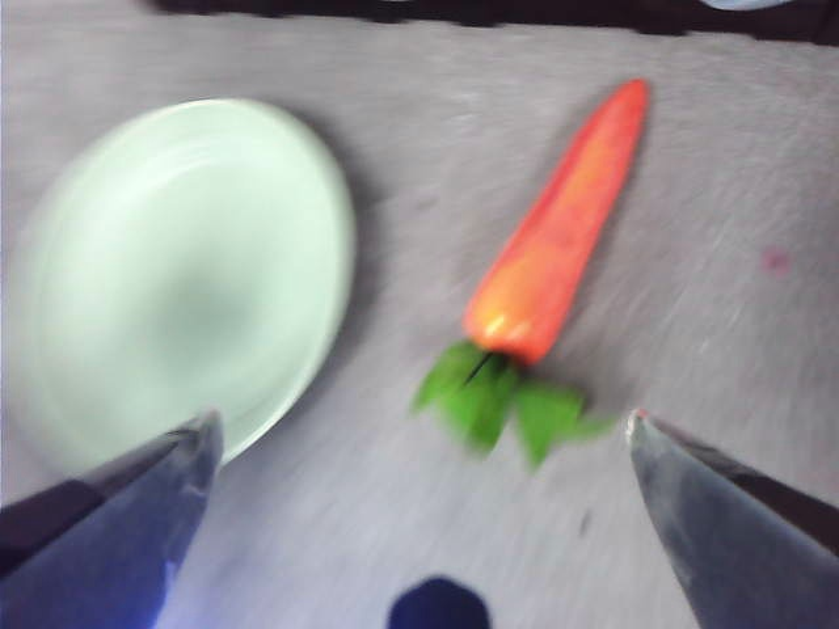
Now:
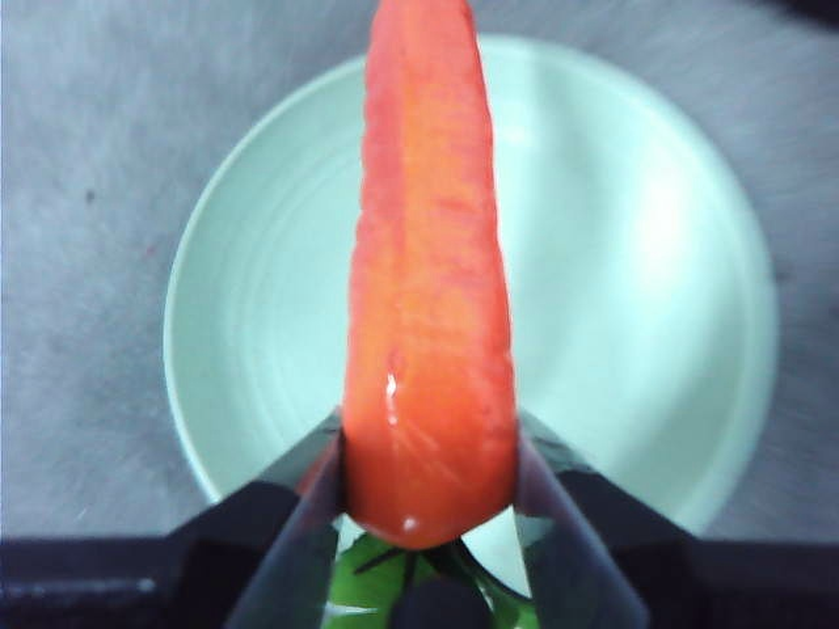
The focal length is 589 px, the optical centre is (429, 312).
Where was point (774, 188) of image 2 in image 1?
[380, 144]
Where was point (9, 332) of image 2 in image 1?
out of view
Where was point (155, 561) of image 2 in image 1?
on the gripper
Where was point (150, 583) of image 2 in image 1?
on the gripper
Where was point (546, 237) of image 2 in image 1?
[251, 224]
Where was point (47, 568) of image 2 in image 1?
on the gripper
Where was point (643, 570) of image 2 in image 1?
on the gripper
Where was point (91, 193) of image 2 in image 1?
out of view
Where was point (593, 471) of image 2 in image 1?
on the gripper
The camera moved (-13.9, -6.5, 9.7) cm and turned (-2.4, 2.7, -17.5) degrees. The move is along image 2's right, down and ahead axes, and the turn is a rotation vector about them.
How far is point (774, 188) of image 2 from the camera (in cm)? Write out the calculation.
In image 1: (380, 144)
Lens distortion: small
With the camera's turn undone = (380, 144) rotated by (2.4, -2.7, 17.5) degrees = (409, 105)
Parallax in x = 409 − 774 = -365 px
Pixels from centre = 409 − 429 = -20 px
Depth = (focal length × move right − pixels from centre × move ahead) / parallax = (589 × (-13.9) − (-20) × 9.7) / (-365) = (-8187.1 − (-194)) / (-365) = -7993.1 / (-365) = 21.9 cm
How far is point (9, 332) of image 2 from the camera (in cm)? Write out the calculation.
In image 1: out of view, so can't triangulate
Depth by eye ≈ 26.0 cm
